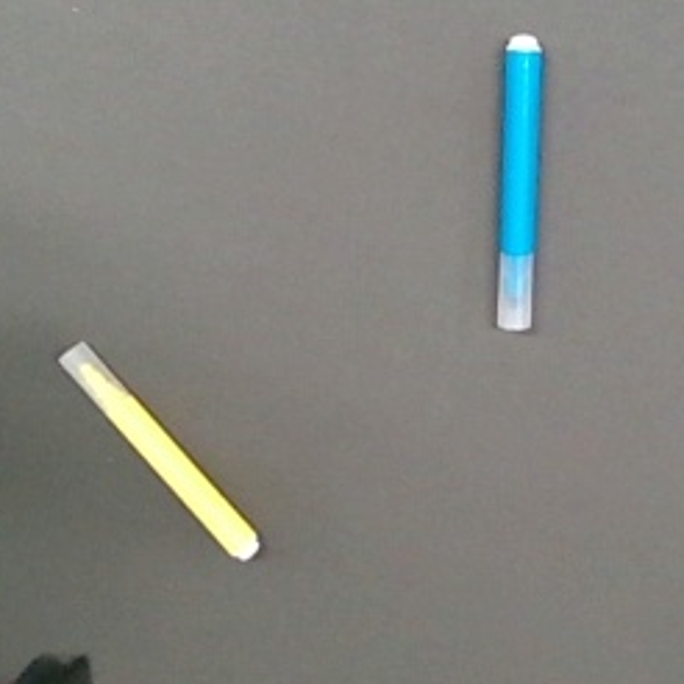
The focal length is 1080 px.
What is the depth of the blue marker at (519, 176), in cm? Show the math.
Physical span ≈ 13.5 cm
Opposite edges: (514, 329), (524, 35)
Span in the image = √((524 - 514)² + (329 - 35)²) = 294 px
Distance = focal length × physical span / span in the image = 1080 × 13.5 / 294 = 49.6 cm
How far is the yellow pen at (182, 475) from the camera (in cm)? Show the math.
Physical span ≈ 13.4 cm
Opposite edges: (69, 348), (252, 554)
Span in the image = √((252 - 69)² + (554 - 348)²) = 276 px
Distance = focal length × physical span / span in the image = 1080 × 13.4 / 276 = 52.4 cm
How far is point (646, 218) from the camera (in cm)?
50.1
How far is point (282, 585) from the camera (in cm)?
54.3
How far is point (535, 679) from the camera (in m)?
0.544
